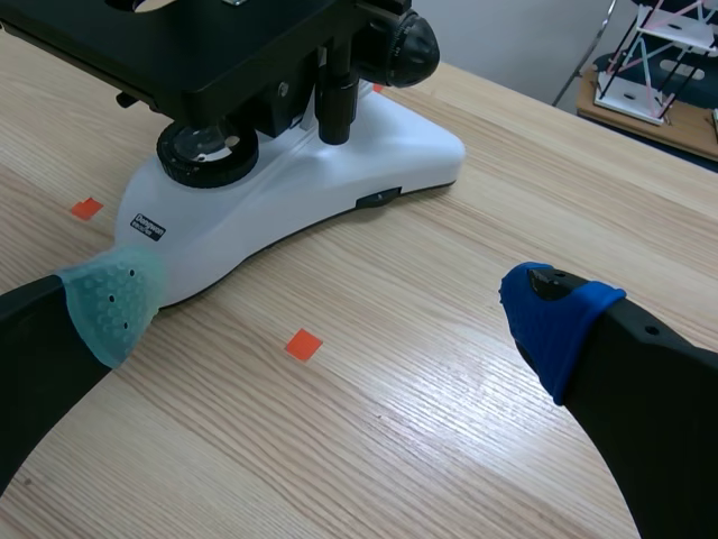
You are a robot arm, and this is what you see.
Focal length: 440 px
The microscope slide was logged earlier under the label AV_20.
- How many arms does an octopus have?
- An octopus has eight arms.
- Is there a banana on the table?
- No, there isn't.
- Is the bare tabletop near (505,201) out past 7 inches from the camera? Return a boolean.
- true
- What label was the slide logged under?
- AV_20
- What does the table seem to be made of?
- Wood
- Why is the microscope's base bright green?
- The microscope's base is actually white, not green.
